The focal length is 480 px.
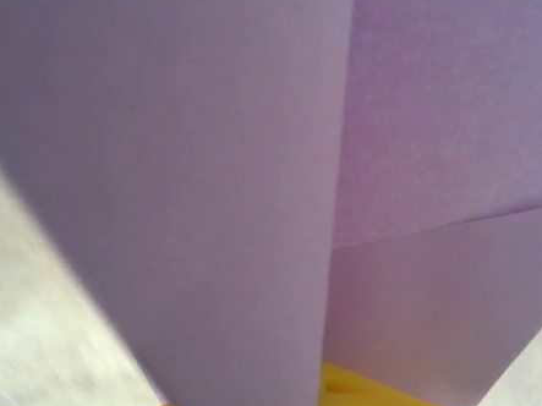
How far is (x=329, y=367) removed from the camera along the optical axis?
8.6 centimetres

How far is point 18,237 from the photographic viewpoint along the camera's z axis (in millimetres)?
140

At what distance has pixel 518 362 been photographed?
0.127m

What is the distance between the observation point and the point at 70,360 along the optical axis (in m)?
0.149

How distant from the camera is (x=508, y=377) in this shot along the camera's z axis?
0.421ft

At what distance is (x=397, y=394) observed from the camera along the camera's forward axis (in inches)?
2.90

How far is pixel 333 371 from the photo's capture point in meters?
0.084
